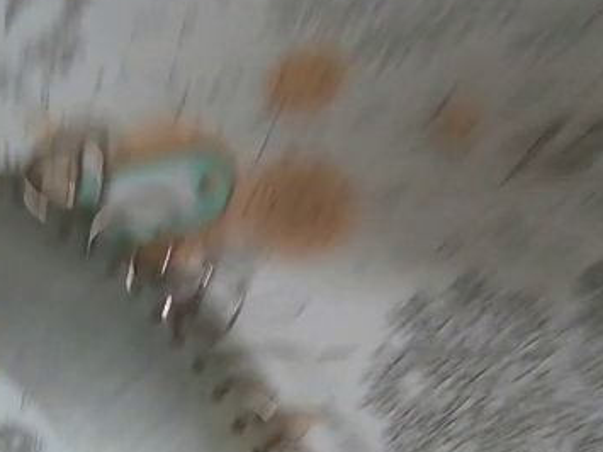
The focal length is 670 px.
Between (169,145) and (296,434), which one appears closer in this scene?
(296,434)

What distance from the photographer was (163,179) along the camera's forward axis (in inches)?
7.91

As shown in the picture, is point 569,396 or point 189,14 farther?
point 189,14

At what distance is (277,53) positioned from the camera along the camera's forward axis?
20.5 cm

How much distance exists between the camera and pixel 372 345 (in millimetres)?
185

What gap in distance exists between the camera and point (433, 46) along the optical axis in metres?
0.198

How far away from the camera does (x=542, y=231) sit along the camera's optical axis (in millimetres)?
185

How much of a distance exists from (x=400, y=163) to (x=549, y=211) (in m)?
0.043

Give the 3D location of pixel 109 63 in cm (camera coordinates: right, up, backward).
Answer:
(-6.2, 5.2, -21.2)

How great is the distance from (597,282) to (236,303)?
3.87 inches

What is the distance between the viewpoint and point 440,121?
19.4cm

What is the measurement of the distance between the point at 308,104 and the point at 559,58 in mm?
72

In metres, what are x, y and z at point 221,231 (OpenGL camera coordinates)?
(-0.024, -0.002, -0.197)

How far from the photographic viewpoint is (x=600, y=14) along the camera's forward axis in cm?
19.4

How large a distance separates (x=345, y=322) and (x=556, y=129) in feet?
0.260

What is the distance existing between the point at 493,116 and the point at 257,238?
76mm

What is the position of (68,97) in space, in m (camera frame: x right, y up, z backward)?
(-0.075, 0.042, -0.211)

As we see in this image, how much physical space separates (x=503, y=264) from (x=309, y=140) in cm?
6.5

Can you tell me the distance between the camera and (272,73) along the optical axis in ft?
0.668

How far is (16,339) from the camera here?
0.653 feet

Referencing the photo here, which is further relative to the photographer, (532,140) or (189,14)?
(189,14)
